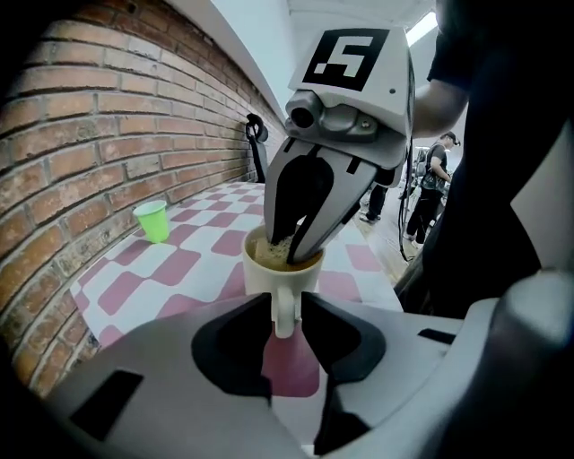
What's nearer the camera in this picture, the cup located at column 269, row 278 or the checkered bench located at column 179, row 268?
the cup
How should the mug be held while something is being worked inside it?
Grip its handle firmly and keep it upright so that it doesn't tip or twist.
Compared to the spot at pixel column 191, row 280, how much farther from the lens is the spot at pixel column 166, row 252? No need to be exact.
approx. 4cm
Compute the depth of the spot at pixel column 185, row 246 in camera coordinates. No need to be exact.
approx. 24cm
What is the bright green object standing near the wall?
A cup
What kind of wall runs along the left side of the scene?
A brick wall
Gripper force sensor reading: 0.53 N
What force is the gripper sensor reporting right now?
The gripper force sensor reads 0.53 N.
